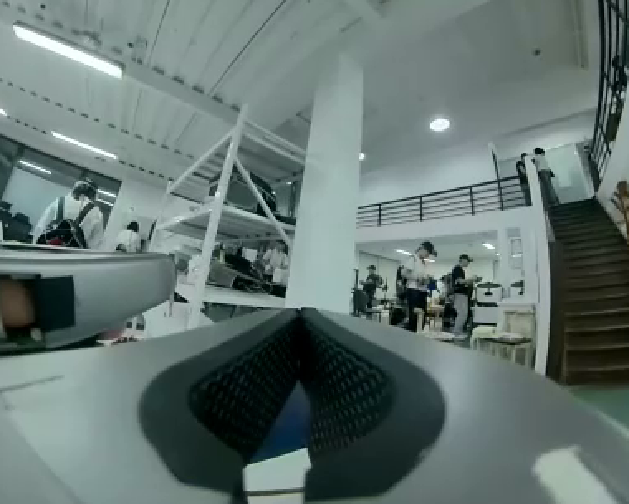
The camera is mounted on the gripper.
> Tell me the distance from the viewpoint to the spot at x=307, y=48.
about 1.6 m
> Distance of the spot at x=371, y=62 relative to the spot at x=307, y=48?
about 0.6 m
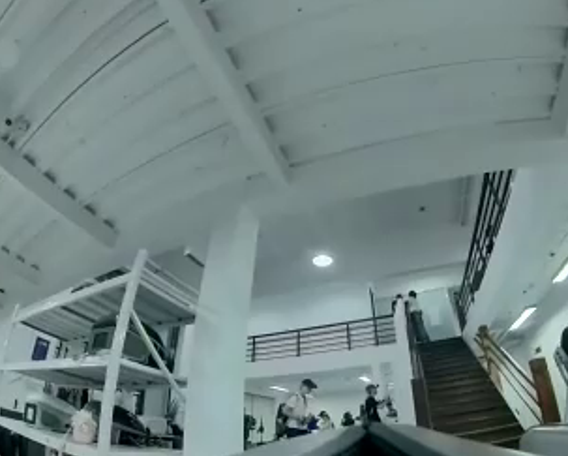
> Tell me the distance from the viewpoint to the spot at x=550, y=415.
about 1.6 m
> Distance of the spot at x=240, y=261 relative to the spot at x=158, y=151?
about 1.1 m
